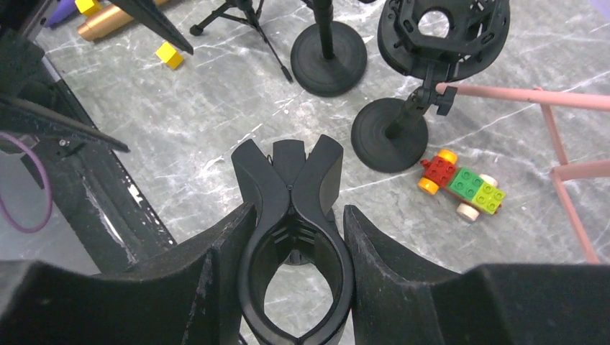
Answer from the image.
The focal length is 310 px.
With pixel x increasing to the right, is the image centre's x minus the gold microphone's x-coordinate negative or positive? Format: JSON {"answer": "positive"}
In standard image pixel coordinates, would the check x(the toy brick at (467, 182)) < x(the gold microphone) pass? Format: JSON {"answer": "no"}
If the photo is rotated 90 degrees clockwise, which ends up farther left: the toy brick at (467, 182) or the gold microphone? Format: JSON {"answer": "the toy brick"}
